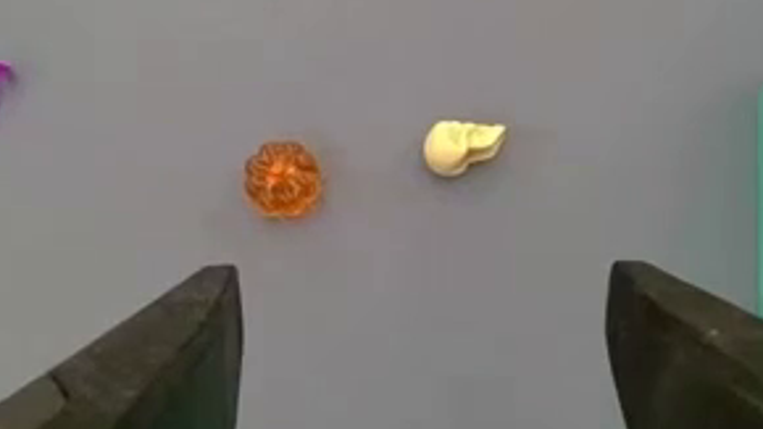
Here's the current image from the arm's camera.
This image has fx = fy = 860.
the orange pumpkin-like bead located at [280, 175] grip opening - 23 millimetres.
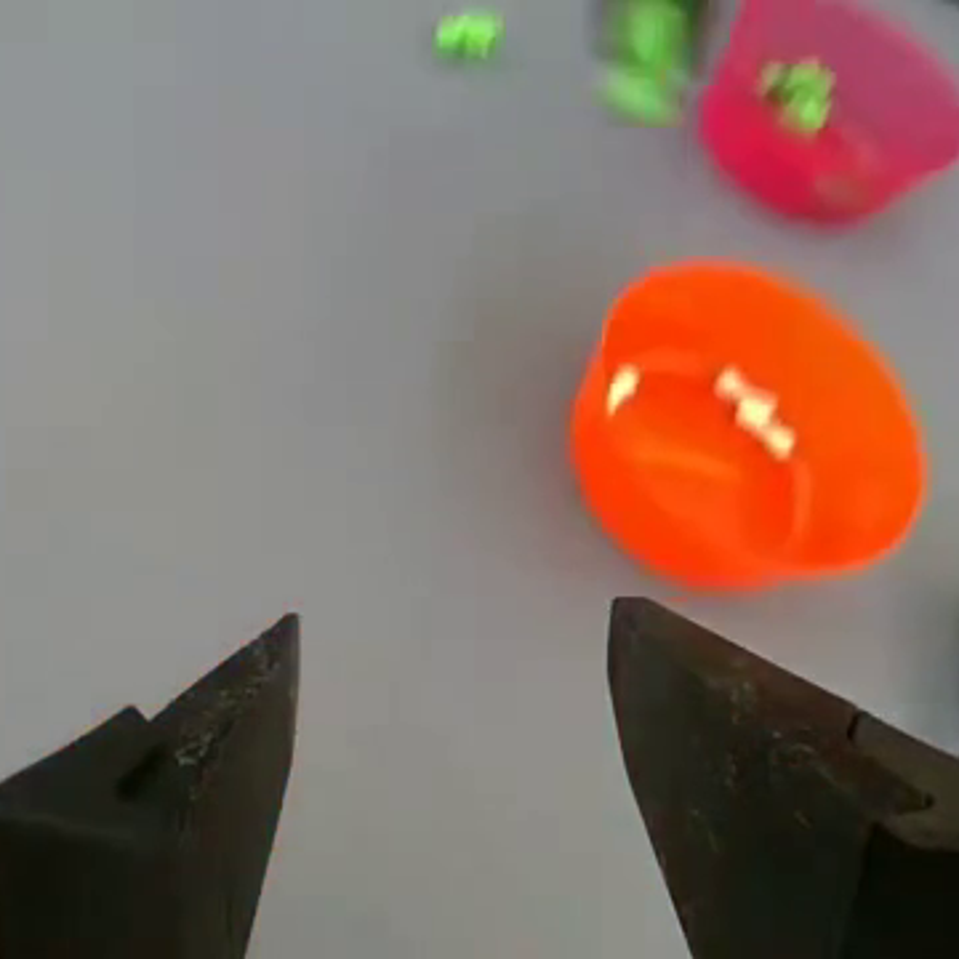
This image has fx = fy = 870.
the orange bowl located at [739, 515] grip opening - 115 millimetres.
